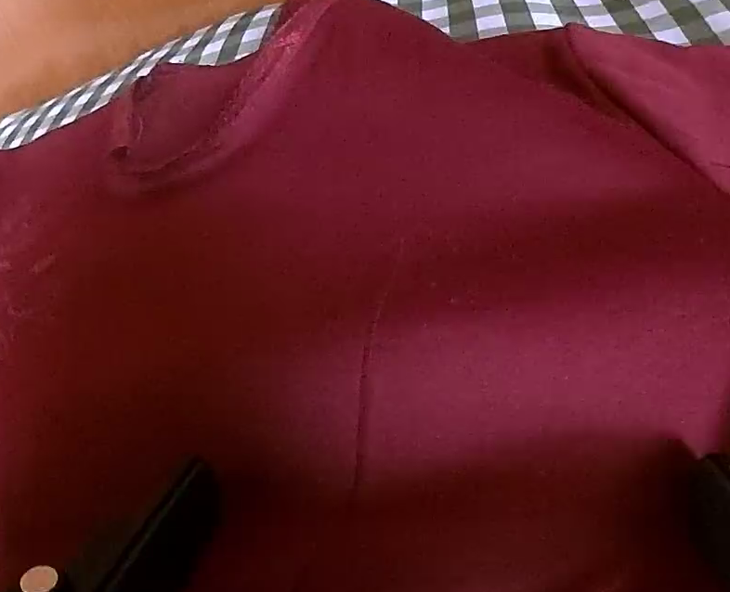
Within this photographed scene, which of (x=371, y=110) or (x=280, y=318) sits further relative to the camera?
(x=371, y=110)

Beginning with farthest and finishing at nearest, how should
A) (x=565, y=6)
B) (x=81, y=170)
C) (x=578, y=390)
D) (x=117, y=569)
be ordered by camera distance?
(x=565, y=6)
(x=81, y=170)
(x=578, y=390)
(x=117, y=569)

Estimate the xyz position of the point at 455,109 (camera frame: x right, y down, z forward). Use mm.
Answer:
(28, -61, 177)

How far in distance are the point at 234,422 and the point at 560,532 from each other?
75 mm

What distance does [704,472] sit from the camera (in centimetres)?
9.1

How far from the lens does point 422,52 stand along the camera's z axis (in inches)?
7.77

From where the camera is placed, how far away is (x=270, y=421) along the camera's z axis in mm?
125

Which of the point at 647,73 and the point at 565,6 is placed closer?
the point at 647,73

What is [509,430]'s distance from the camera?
0.368 ft

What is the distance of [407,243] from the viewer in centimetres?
14.9

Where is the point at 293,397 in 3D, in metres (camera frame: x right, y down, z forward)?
(-0.016, 0.023, 0.127)

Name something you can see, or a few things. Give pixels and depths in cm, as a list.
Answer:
- shirt [451,286]: 13.5 cm
- collar [283,53]: 21.3 cm

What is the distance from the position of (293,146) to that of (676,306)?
129mm

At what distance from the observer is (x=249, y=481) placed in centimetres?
11.9

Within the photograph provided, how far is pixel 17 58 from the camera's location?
44.7cm

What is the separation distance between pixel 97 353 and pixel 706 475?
0.15 m

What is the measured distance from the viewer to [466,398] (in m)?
0.12

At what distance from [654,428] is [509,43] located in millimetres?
163
